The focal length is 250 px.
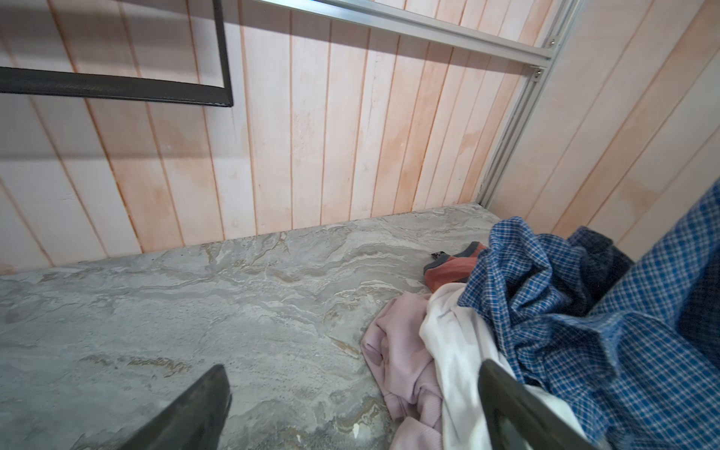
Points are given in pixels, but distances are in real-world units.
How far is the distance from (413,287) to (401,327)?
0.139 metres

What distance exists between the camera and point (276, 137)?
476mm

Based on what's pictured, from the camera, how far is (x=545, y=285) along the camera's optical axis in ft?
0.784

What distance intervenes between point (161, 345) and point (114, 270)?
177 mm

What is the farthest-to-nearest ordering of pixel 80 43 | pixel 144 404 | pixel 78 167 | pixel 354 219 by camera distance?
pixel 354 219 → pixel 78 167 → pixel 80 43 → pixel 144 404

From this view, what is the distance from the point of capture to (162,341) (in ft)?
1.079

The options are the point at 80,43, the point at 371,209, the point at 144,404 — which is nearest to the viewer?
the point at 144,404

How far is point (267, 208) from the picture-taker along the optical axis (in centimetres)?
53.7

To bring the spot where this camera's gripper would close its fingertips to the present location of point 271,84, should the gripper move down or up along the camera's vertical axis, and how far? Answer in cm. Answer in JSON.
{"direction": "up", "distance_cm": 28.5}

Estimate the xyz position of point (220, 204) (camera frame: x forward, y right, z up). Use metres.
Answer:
(0.489, -0.256, 0.048)

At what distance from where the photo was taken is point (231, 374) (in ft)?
1.014

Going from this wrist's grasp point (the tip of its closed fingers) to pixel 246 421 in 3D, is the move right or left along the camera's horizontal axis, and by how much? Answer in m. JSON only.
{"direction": "left", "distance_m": 0.115}

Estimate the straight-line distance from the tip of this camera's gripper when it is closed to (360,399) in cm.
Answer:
25.7

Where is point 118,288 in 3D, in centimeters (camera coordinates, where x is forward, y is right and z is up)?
(38.1, -35.5, -8.0)

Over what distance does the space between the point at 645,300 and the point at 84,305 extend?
62.3 centimetres

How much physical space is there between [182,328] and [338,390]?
22.6 centimetres

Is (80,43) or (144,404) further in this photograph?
(80,43)

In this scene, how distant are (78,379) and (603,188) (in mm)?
980

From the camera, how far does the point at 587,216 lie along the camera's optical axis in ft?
2.049

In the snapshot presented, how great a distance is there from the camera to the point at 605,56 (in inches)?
21.82

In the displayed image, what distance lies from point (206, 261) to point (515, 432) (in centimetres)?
48.1

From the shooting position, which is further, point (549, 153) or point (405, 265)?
point (549, 153)

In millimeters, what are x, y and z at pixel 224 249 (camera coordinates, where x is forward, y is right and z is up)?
(475, -242, -32)

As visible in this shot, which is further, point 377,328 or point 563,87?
point 563,87

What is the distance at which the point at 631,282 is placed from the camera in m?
0.202

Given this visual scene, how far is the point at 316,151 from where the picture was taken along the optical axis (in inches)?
20.66

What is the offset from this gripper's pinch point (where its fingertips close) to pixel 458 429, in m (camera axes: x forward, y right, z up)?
(0.131, 0.095, -0.115)
